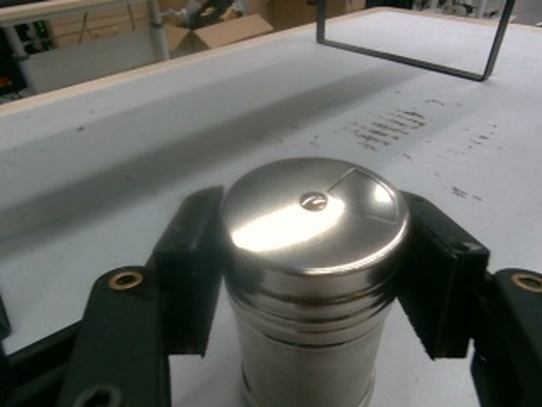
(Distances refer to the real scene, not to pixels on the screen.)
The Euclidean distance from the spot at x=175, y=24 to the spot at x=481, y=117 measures two hundred twenty-five centimetres.
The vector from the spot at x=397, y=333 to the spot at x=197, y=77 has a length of thirty-two centimetres.
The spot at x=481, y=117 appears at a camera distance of twenty-eight centimetres.
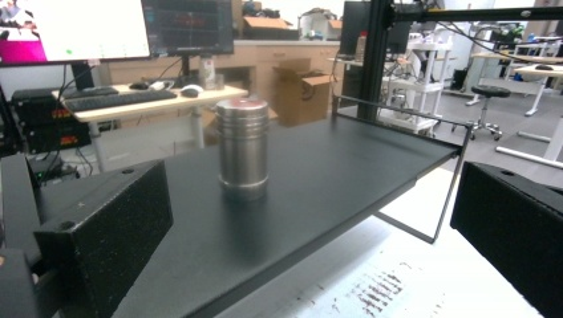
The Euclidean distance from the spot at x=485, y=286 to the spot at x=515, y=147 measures three hundred two centimetres.
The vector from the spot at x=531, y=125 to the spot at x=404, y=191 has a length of four hundred fourteen centimetres.
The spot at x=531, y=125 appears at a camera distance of three hundred thirty-two centimetres.
